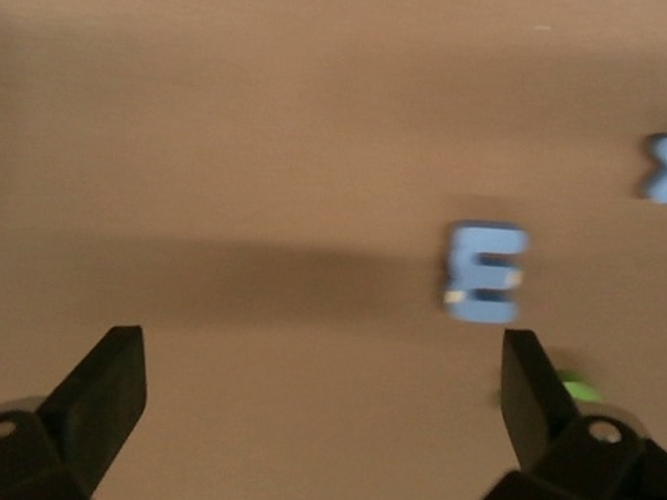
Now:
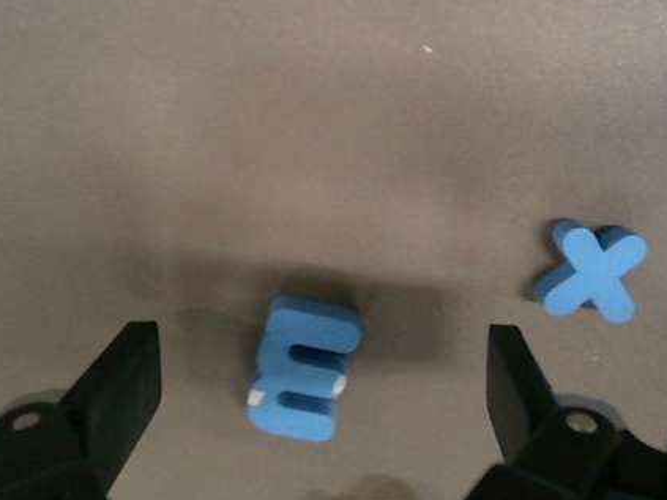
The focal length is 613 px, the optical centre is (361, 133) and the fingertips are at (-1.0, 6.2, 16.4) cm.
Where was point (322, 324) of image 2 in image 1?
[493, 235]
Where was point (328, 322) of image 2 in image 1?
[498, 233]
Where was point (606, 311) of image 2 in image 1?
out of view
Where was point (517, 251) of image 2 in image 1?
[626, 162]
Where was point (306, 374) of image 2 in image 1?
[488, 274]
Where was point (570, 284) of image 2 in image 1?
out of view
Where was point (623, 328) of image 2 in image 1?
out of view
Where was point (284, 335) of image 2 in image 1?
[465, 247]
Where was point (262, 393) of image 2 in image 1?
[456, 293]
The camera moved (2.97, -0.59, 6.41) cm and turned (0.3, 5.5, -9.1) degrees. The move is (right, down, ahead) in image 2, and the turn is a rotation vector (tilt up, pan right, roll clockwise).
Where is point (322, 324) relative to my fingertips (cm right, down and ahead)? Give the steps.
In image 1: (493, 235)
Lens distortion: small
Corrected for the turn = (493, 235) rotated by (-0.3, -5.5, 9.1) degrees = (415, 251)
Disparity in x = 415 - 322 = 93 px
Pixels from centre = 415 - 361 = 54 px
Depth = (focal length * move right - pixels from centre * move ahead) / disparity = (613 * 2.97 - 54 * 6.41) / 93 = (1820.61 - 346.14) / 93 = 1474.47 / 93 = 15.9 cm
Right of the camera = (x - centre x) * depth / focal length = (322 - 361) * 15.9 / 613 = -1.0 cm
Down from the camera = (y - centre y) * depth / focal length = (324 - 133) * 15.9 / 613 = 5.0 cm
From the fingertips = (right, down, depth) - fingertips = (-1.0, 5.0, 15.9) - (-1.0, 6.2, 16.4) = (0.0, -1.2, -0.5) cm
Is that point where the fingertips would close? maybe
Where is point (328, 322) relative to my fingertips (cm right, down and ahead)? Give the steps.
In image 1: (498, 233)
Lens distortion: small
Corrected for the turn = (498, 233) rotated by (-0.3, -5.5, 9.1) degrees = (420, 250)
Disparity in x = 420 - 328 = 92 px
Pixels from centre = 420 - 361 = 59 px
Depth = (focal length * move right - pixels from centre * move ahead) / disparity = (613 * 2.97 - 59 * 6.41) / 92 = (1820.61 - 378.19) / 92 = 1442.42 / 92 = 15.7 cm
Right of the camera = (x - centre x) * depth / focal length = (328 - 361) * 15.7 / 613 = -0.8 cm
Down from the camera = (y - centre y) * depth / focal length = (322 - 133) * 15.7 / 613 = 4.8 cm
From the fingertips = (right, down, depth) - fingertips = (-0.8, 4.8, 15.7) - (-1.0, 6.2, 16.4) = (0.2, -1.4, -0.7) cm
Is that point where the fingertips would close? maybe
